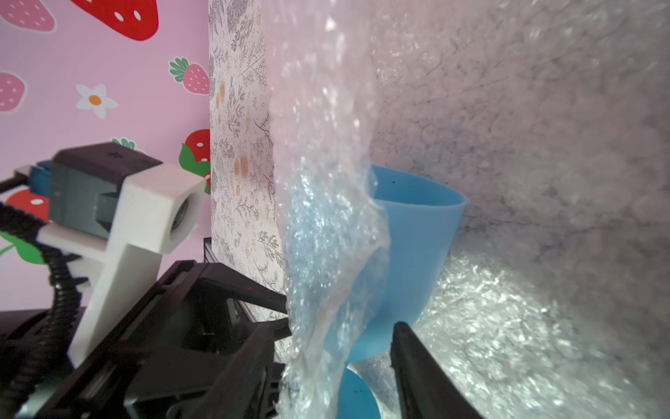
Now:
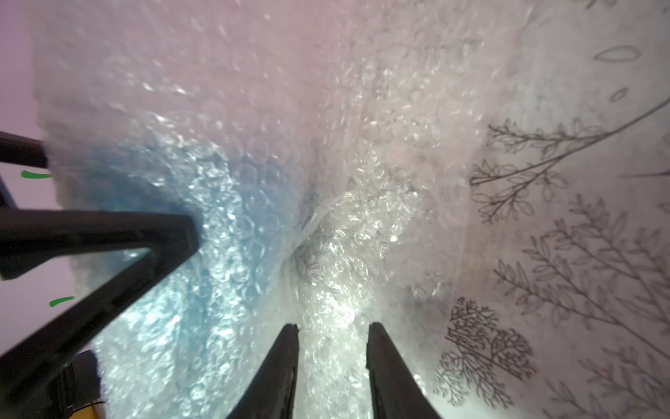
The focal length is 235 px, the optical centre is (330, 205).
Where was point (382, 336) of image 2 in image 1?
on the gripper
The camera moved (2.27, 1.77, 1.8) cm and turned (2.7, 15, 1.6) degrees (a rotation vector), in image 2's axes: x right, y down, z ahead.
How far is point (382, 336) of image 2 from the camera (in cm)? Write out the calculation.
Match in image 1: it moves with the camera, so can't triangulate
Depth ≈ 8.4 cm
